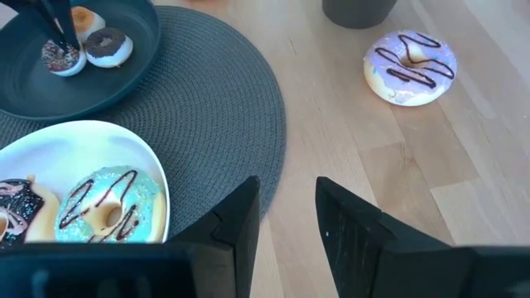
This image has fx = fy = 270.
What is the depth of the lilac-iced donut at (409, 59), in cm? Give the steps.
True size ~ 8.1 cm
Edge pixels: (368, 50), (449, 87)
Size in the image = sqrt((449 - 368)**2 + (87 - 50)**2) = 89 px
Distance = focal length * true size / size in the image = 270 * 8.1 / 89 = 24.6 cm
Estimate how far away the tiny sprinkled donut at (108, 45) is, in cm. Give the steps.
True size ~ 5.1 cm
Edge pixels: (85, 47), (132, 47)
Size in the image = 132 - 85 = 47 px
Distance = focal length * true size / size in the image = 270 * 5.1 / 47 = 29.3 cm
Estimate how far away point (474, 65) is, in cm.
27.9
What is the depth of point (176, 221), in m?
0.233
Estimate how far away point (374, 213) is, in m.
0.073
